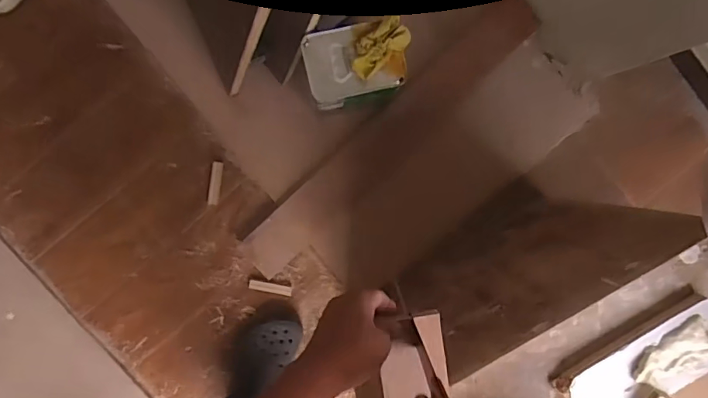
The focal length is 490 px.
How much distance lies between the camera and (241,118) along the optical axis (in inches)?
41.15

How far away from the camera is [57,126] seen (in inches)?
38.96

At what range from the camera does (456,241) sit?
3.318 feet

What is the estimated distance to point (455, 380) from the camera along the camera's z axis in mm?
579

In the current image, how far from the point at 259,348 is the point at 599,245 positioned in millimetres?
677

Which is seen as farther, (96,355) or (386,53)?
(96,355)

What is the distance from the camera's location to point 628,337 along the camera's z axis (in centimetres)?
56.8

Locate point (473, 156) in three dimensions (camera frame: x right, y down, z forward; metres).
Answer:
(0.246, -0.087, 1.012)

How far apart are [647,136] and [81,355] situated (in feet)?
4.389

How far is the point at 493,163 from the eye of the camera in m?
1.009

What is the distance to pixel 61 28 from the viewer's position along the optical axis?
1.026 metres

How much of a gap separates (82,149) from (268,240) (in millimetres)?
419

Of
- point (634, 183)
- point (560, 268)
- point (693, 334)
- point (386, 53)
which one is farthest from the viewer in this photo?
point (634, 183)

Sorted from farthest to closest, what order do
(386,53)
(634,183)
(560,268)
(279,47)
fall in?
1. (634,183)
2. (279,47)
3. (386,53)
4. (560,268)

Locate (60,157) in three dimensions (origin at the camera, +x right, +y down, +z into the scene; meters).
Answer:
(-0.596, -0.084, 0.997)

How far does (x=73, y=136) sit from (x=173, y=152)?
7.98 inches

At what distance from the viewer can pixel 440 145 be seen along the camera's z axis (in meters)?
1.012

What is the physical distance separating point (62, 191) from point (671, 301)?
1.062 metres

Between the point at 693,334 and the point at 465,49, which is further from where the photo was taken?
the point at 465,49

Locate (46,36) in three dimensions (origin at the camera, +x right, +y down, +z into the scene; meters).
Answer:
(-0.639, -0.338, 1.022)

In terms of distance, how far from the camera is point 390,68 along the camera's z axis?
784mm

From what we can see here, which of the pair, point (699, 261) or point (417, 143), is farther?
point (417, 143)

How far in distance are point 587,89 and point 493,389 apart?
28.07 inches
